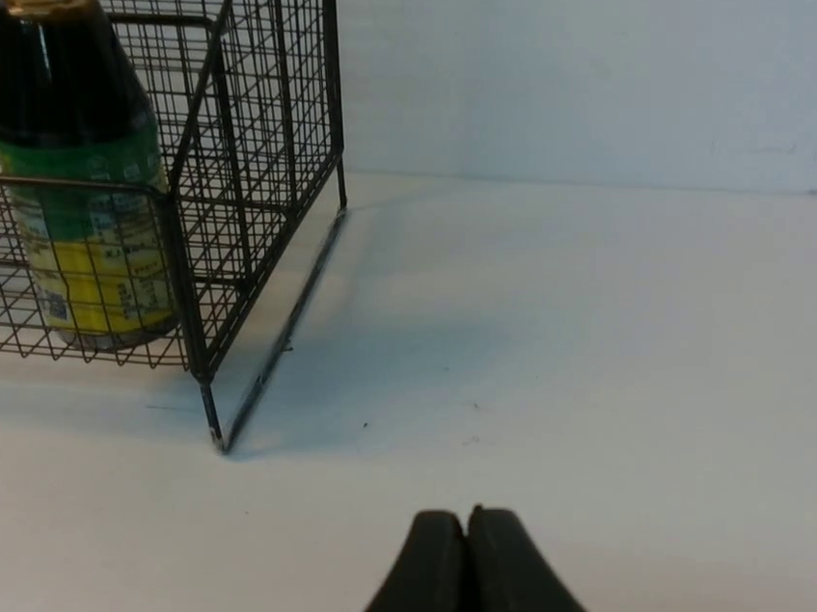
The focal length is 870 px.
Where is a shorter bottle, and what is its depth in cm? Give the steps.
Position in the image: (85, 208)
Edge pixels: (15, 176), (160, 150)
Size in the image = √((160 - 15)² + (176 - 150)²) = 147 px
Physical size ≈ 5.2 cm
Distance = focal length · physical size / size in the image = 870 · 5.2 / 147 = 30.8 cm
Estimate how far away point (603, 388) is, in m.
0.405
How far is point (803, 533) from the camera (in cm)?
33.1
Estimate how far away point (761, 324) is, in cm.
44.7
